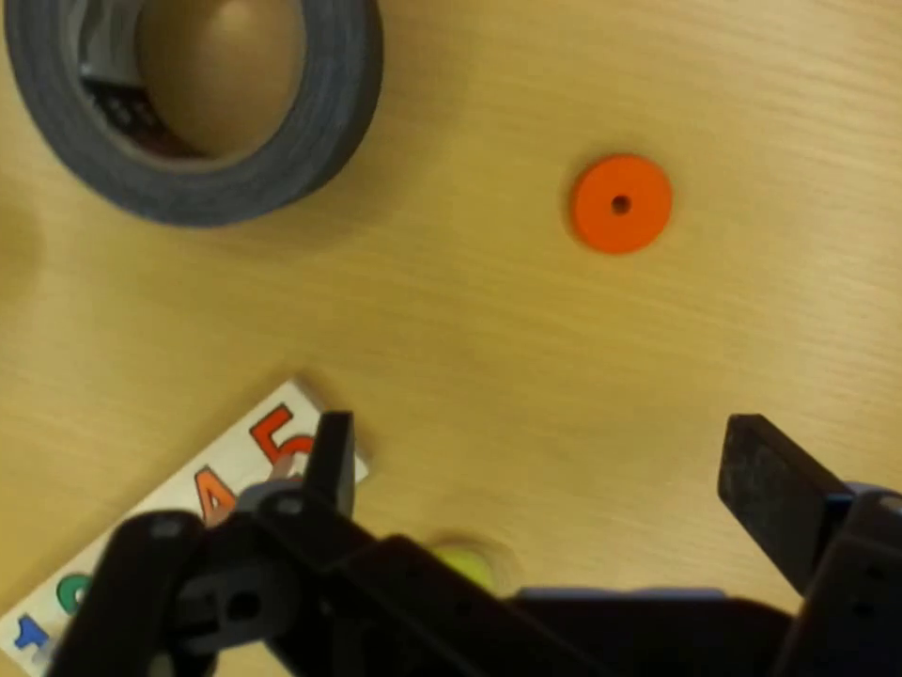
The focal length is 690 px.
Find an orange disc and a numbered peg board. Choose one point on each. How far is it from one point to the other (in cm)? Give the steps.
Orange disc: at (622, 189), depth ≈ 25.9 cm
Numbered peg board: at (259, 452), depth ≈ 30.5 cm
Offset in the image plane ≈ 18.1 cm
Depth offset = 30.5 − 25.9 = 4.6 cm
Distance = √(offset in the image plane² + depth offset²) = √(18.1² + 4.6²) = 18.7 cm
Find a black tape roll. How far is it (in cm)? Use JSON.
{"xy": [71, 36], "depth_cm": 23.2}
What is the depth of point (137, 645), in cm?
8.3
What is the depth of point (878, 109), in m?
0.253
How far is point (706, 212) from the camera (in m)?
0.269
